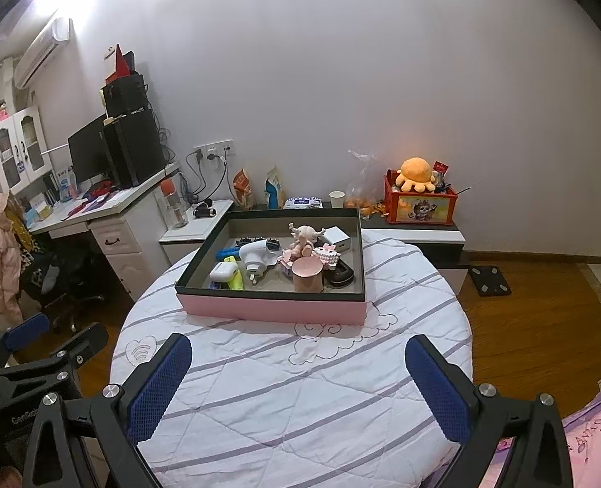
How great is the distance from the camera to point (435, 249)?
3.387 ft

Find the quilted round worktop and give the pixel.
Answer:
(293, 395)

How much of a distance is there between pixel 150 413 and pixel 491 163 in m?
1.574

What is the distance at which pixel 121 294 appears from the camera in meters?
1.517

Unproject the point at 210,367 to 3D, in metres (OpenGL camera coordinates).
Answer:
(-0.121, -0.163, -0.298)

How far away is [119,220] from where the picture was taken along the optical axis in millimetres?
937

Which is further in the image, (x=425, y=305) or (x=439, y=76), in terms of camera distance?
(x=439, y=76)

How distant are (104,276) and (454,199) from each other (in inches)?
96.53

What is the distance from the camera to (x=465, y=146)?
3.476 ft

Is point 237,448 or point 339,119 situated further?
point 339,119

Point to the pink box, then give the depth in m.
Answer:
(273, 310), 0.342 m

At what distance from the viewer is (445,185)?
1059 millimetres

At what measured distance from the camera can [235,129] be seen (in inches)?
47.65

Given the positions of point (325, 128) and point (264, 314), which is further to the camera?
point (325, 128)

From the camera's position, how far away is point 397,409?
225mm

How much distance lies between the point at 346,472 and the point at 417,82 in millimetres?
1352

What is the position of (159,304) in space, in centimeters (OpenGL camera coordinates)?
(-25.5, -10.5, -40.1)

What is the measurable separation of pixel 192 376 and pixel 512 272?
73.67 inches

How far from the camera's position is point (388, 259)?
437mm
